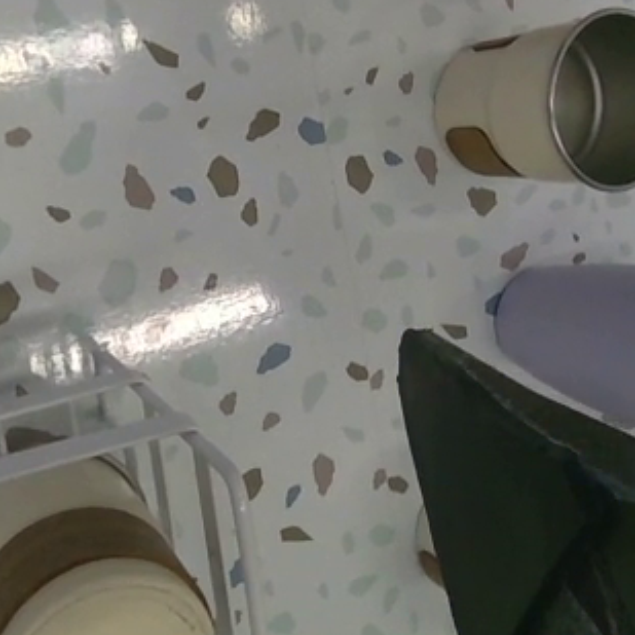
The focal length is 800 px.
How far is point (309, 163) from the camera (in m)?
0.38
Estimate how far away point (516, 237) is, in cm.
42.8
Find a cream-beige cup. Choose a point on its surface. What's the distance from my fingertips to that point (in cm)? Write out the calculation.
Where the fingertips would meet: pixel (164, 344), depth ≈ 14.8 cm
Cream-beige cup: pixel (545, 111), depth ≈ 32.8 cm
Ahead = object depth − fingertip depth = 32.8 − 14.8 = 18.0 cm
Right of the fingertips ≈ 14.7 cm
Down from the fingertips ≈ -6.6 cm
Straight-line distance = √(ahead² + right² + down²) = √(18.0² + 14.7² + (-6.6)²) = 24.2 cm
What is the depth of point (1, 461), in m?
0.25
